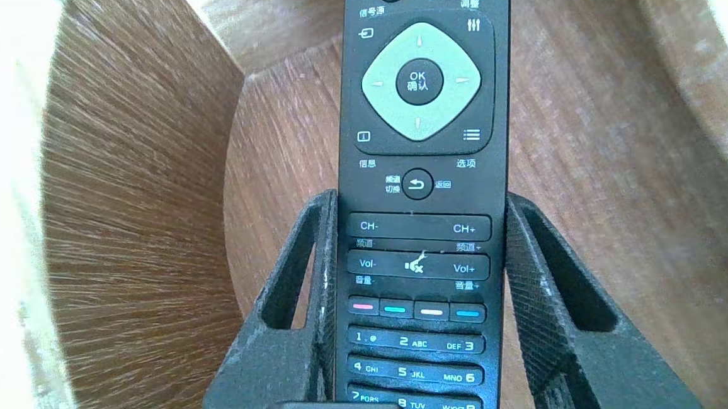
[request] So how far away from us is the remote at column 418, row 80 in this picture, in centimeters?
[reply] The camera is 10.9 centimeters from the remote at column 418, row 80.
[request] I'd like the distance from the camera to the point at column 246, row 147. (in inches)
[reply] Its depth is about 8.5 inches.
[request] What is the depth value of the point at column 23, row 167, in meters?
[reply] I'd say 0.105 meters.
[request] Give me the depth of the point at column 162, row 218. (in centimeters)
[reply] It's roughly 15.5 centimeters from the lens.
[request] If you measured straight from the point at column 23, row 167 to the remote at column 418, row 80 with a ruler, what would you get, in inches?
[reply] Around 4.1 inches, point to point.
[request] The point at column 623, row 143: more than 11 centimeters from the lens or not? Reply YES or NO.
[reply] YES
